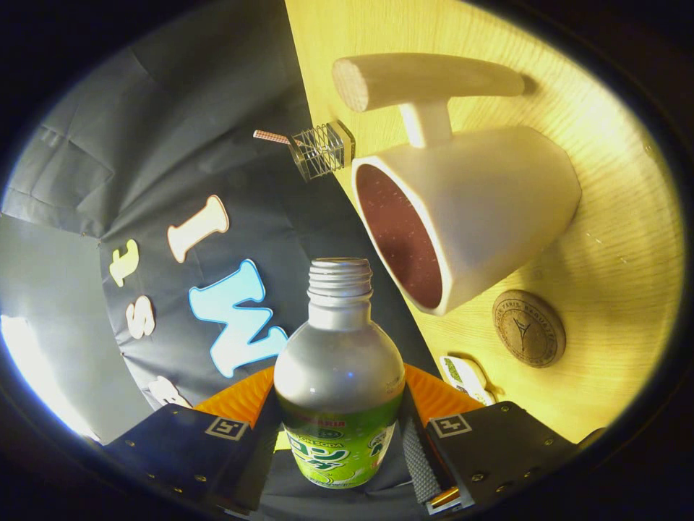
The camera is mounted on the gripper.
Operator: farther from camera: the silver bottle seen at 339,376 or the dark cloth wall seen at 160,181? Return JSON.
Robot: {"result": "dark cloth wall"}
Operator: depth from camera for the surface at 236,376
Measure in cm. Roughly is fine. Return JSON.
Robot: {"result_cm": 58}
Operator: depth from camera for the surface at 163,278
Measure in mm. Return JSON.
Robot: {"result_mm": 667}
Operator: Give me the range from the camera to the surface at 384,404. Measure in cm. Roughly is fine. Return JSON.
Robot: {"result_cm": 9}
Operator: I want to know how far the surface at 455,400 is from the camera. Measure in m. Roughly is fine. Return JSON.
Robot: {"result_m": 0.08}
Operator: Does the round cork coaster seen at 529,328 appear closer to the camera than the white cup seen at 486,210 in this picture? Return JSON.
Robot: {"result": false}
